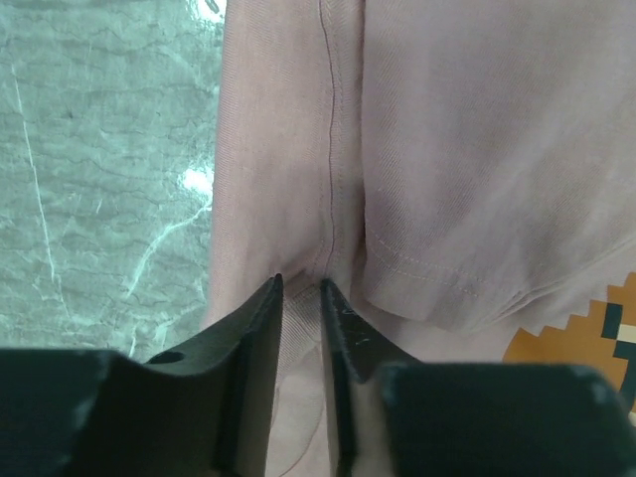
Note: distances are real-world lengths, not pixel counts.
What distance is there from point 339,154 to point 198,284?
85 millimetres

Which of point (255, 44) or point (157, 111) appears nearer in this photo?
point (255, 44)

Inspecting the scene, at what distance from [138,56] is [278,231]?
7.6cm

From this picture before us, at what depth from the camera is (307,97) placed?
12.3 centimetres

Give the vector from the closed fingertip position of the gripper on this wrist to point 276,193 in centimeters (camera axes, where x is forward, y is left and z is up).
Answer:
(-1.2, 0.8, 3.5)

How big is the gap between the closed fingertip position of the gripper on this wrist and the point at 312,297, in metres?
0.01

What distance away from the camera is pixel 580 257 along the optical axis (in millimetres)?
131

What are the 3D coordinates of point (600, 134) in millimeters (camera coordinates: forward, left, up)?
(112, -82, 31)

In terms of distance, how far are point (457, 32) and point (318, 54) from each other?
0.129 feet

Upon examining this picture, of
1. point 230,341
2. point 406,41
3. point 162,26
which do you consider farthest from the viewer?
point 162,26

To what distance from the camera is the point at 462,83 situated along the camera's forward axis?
11.0cm

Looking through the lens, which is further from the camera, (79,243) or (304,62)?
(79,243)

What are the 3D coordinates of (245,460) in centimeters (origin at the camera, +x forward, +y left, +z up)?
(7.8, 1.4, -4.4)

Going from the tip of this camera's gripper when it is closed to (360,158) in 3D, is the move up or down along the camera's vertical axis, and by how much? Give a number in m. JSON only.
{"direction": "up", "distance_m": 0.045}

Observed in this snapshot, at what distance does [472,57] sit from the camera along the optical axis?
0.11 metres

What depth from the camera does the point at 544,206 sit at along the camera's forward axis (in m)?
0.12

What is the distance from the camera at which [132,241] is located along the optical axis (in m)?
0.16

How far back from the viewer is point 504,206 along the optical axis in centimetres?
12.5

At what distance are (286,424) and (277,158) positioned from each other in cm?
14.1

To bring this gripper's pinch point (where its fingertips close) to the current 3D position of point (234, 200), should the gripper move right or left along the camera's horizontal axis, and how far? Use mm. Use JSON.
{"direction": "left", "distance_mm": 24}

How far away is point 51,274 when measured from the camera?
0.17 m

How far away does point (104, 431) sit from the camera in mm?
31

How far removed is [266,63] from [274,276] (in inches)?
2.92

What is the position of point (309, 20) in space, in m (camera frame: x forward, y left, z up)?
(0.112, 0.002, 0.064)

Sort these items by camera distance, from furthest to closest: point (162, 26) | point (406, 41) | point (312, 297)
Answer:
point (312, 297), point (162, 26), point (406, 41)

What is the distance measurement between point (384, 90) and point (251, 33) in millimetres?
43
